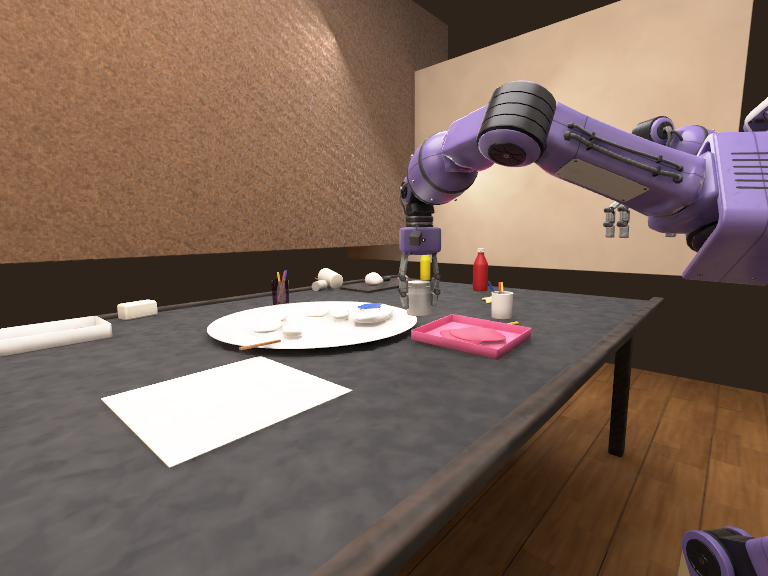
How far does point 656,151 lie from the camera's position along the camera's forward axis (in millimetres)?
557

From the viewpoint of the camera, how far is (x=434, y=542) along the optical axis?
1347mm

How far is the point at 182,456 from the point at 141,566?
18.8 cm

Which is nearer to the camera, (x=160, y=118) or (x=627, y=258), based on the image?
(x=160, y=118)

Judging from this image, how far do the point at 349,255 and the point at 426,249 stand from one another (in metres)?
3.005

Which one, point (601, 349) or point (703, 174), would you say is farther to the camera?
point (601, 349)

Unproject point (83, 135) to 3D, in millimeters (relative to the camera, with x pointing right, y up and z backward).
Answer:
(-1219, 619, -1599)

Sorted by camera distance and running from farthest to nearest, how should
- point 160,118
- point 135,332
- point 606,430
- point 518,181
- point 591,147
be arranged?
point 518,181, point 606,430, point 160,118, point 135,332, point 591,147

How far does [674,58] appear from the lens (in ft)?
6.710

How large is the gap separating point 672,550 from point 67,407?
176.5cm

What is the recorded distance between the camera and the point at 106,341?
1168mm

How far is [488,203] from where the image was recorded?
2.820 m

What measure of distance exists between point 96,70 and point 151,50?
25.9 centimetres

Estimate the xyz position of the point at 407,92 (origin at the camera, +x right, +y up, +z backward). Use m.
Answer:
(0.183, 1.521, -3.065)

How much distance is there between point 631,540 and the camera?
1.347 metres

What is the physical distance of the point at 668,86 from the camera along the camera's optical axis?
2.074 metres

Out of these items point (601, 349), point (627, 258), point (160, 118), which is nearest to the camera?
point (601, 349)

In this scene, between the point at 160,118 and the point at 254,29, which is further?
the point at 254,29

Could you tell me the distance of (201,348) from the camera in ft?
3.567

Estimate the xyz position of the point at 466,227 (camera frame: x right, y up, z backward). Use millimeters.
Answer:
(620, 454, -2959)

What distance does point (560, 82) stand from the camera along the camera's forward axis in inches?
95.18

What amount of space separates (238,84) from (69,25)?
0.701 meters

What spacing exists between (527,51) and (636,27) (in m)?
0.603
